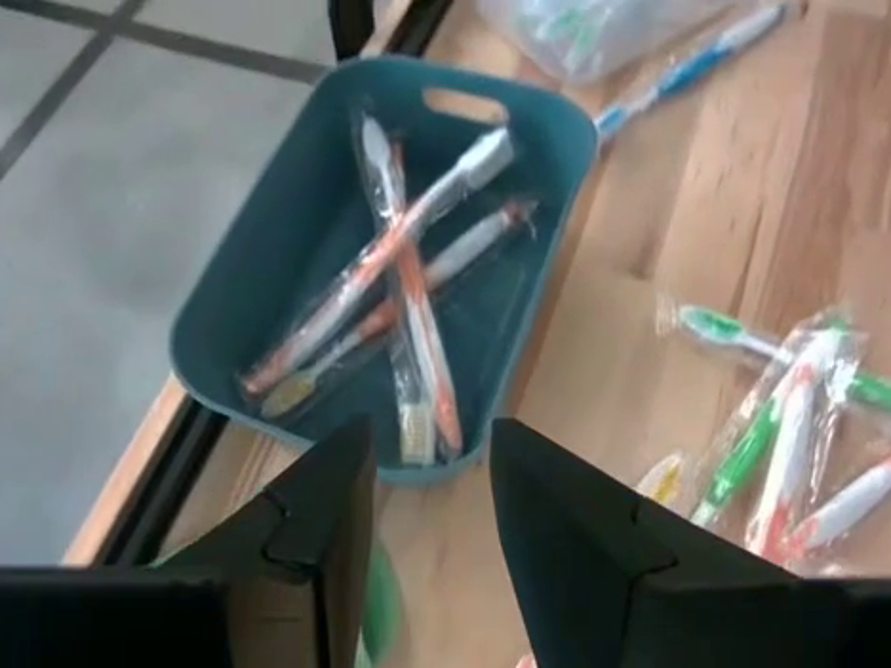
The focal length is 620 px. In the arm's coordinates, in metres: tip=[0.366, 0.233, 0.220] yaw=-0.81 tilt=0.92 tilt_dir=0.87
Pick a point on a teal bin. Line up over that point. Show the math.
Teal bin: at (252, 286)
Going straight down, the gripper lands at: (466, 623)
Offset right in the picture ≈ -0.093 m
Offset up in the picture ≈ 0.143 m
Picture right, in the arm's axes = (cos(yaw), sin(yaw)) = (cos(-0.81), sin(-0.81)) = (0.689, -0.724)
Picture up, in the arm's axes = (-sin(yaw), cos(yaw)) = (0.724, 0.689)
Move = offset right × picture right + offset up × picture up = -0.093 × (0.689, -0.724) + 0.143 × (0.724, 0.689) = (0.039, 0.166) m
Target = tip + move = (0.366, 0.233) + (0.039, 0.166) = (0.405, 0.399) m
Length of the move = √(0.039² + 0.166²) = 0.171 m
Lined up to begin with (within 0.02 m)? 0.171 ≥ 0.02, so no
